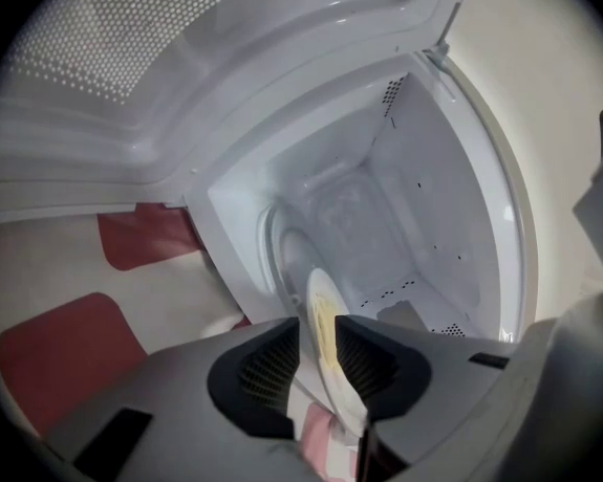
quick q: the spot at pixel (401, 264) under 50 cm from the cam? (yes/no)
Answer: Yes
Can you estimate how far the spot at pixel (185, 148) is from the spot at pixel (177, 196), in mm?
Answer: Best guess: 48 mm.
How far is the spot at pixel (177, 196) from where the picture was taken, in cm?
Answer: Looks like 10 cm.
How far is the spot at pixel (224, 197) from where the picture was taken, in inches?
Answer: 5 in.
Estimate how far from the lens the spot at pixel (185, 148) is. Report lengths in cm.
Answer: The camera is 7 cm from the spot at pixel (185, 148).
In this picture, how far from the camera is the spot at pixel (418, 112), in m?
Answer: I'd estimate 0.08 m.
